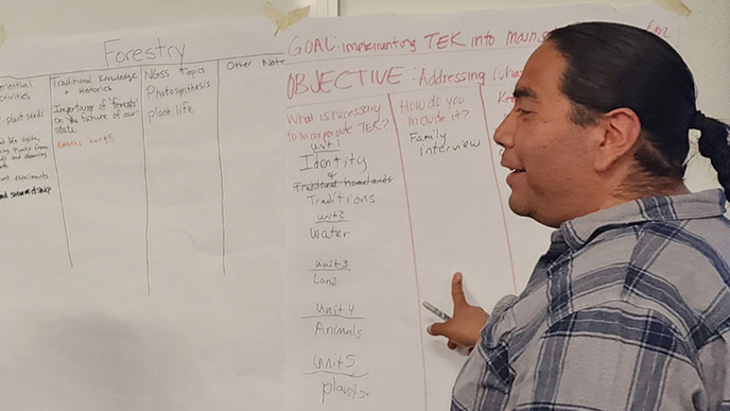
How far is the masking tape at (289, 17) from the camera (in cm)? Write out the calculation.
Edges: (262, 11), (309, 11)
Actual span ~ 8.7 cm
Apparent span = 309 - 262 = 47 px
Focal length ~ 900 px
Distance = focal length * actual span / apparent span = 900 * 8.7 / 47 = 166.6 cm
